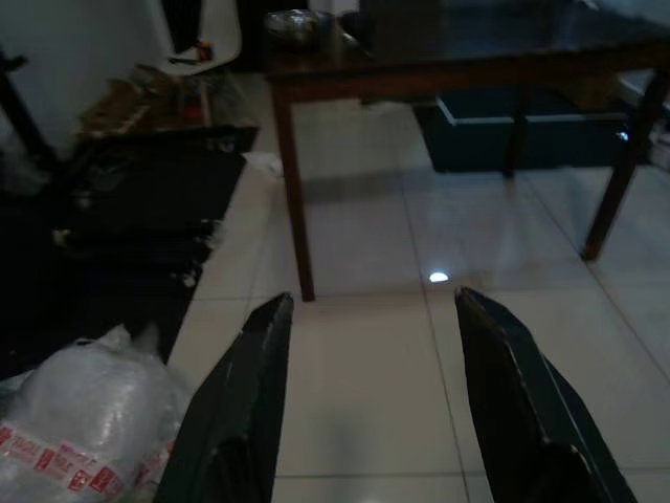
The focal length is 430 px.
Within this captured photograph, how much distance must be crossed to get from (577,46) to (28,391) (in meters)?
1.322

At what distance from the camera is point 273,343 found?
0.294 feet

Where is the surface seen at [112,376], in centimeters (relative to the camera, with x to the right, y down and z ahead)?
(-44.5, 24.4, 84.7)

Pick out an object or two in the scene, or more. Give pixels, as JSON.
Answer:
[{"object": "clear plastic bag", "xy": [79, 419]}]

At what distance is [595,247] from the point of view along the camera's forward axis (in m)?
1.366

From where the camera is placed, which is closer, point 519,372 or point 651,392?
point 519,372

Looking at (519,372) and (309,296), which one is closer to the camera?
(519,372)

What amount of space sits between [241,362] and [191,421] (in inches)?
0.51

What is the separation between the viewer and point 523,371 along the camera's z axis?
7.7 cm

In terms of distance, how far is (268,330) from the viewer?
9.1 centimetres

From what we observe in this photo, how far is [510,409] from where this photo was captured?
0.077m

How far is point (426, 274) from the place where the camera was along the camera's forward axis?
1363 millimetres

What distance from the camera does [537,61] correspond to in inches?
36.78

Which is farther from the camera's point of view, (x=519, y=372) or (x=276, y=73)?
(x=276, y=73)

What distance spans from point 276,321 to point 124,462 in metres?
0.859

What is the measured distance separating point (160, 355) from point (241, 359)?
3.949 ft

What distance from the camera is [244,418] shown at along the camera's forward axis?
68 mm

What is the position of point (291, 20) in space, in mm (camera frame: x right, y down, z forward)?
(-113, -552, 1026)
